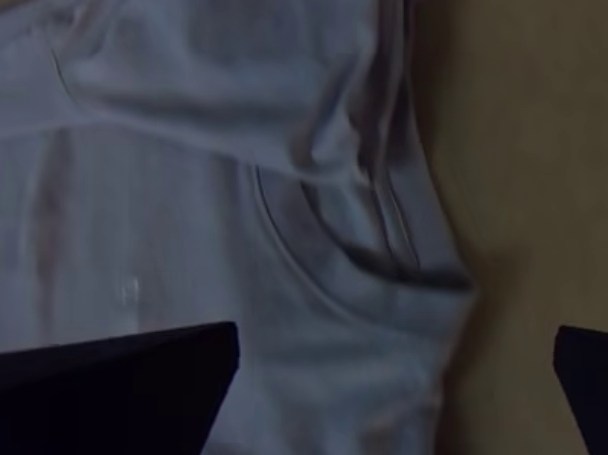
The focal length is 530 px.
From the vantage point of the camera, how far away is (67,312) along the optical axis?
0.895 feet

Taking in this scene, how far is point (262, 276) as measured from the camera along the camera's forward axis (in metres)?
0.246

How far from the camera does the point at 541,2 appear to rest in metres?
0.227

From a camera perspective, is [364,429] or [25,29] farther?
[25,29]

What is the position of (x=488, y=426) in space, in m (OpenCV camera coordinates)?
(0.082, 0.093, 0.218)

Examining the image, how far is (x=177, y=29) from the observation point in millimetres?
243

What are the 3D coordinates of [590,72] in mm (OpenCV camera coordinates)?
(137, -76, 219)

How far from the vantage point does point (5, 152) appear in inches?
11.57

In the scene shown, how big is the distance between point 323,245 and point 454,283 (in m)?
0.061

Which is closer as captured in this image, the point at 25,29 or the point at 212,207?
the point at 212,207

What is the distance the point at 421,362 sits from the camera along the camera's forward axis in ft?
0.689

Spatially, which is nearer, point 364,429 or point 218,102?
point 364,429

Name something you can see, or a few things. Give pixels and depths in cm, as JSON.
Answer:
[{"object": "collar", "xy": [357, 291], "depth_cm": 22.6}]

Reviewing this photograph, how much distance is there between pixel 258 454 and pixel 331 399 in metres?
0.048

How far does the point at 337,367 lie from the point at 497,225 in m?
0.096

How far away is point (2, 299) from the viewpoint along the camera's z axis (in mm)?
286

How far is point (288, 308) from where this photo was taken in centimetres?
23.8

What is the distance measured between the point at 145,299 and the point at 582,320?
0.214 m
